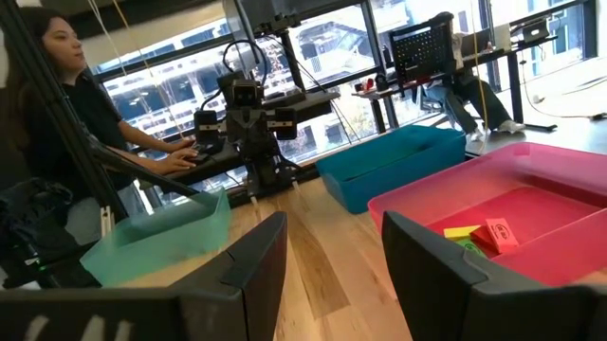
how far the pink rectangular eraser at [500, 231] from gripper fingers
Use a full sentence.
The distance from the fingertips to the pink rectangular eraser at [500, 231] is 336 millimeters.

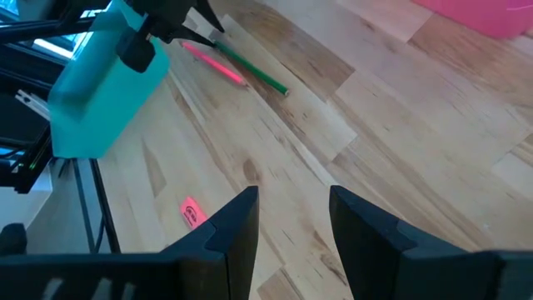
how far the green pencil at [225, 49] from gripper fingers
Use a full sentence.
The distance from the fingertips to the green pencil at [225, 49] is 320 millimeters.

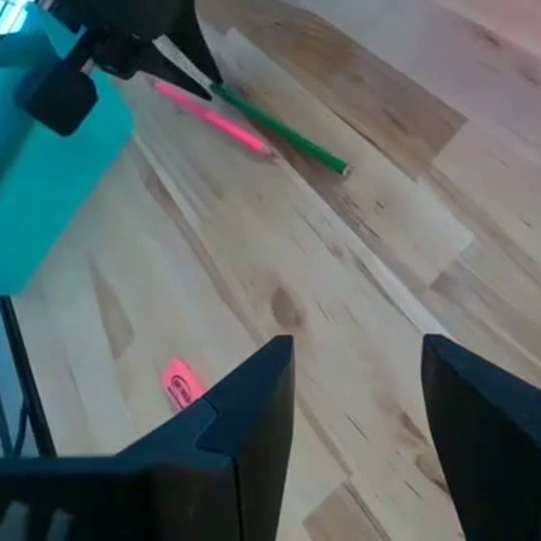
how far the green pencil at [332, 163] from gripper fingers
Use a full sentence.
The distance from the fingertips to the green pencil at [332, 163] is 214 millimeters.

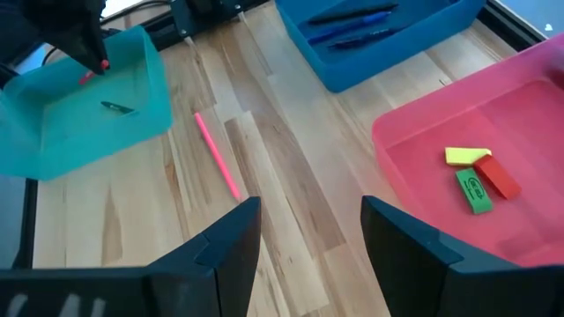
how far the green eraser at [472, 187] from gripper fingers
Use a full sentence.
The distance from the fingertips to the green eraser at [472, 187] is 280 millimeters.

